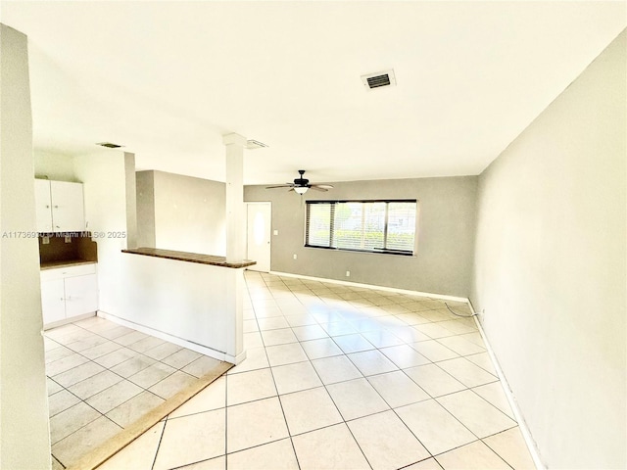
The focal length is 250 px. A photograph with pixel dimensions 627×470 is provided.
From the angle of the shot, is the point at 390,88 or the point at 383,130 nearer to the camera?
the point at 390,88

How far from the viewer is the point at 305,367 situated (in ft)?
8.54

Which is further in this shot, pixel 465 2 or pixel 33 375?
pixel 33 375

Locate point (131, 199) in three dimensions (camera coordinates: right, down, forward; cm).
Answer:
(-253, -50, 341)

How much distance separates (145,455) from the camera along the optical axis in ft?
5.23

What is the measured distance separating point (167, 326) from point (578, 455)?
3.70m

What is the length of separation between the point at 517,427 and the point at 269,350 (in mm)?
2340

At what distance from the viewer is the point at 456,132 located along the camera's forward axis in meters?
2.39

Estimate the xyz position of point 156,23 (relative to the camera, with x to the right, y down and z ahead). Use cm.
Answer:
(-69, -93, 108)

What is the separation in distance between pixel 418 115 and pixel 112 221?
411cm

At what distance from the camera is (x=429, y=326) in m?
3.67

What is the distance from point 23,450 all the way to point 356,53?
255 centimetres

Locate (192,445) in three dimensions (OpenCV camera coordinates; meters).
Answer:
(-0.83, 1.44, 1.68)

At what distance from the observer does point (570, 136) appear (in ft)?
4.66

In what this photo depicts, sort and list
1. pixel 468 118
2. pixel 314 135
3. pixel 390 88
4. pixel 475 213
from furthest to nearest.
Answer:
pixel 475 213 → pixel 314 135 → pixel 468 118 → pixel 390 88

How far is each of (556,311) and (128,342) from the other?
13.6 feet

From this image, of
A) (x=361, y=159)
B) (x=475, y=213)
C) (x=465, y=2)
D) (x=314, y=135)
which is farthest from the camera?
(x=475, y=213)

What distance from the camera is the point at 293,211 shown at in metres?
6.31

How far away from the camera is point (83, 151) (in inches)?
134

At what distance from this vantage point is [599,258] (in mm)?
1137

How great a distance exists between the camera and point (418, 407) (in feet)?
6.79

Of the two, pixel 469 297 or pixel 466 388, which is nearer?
pixel 466 388

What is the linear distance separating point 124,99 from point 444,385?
368 centimetres
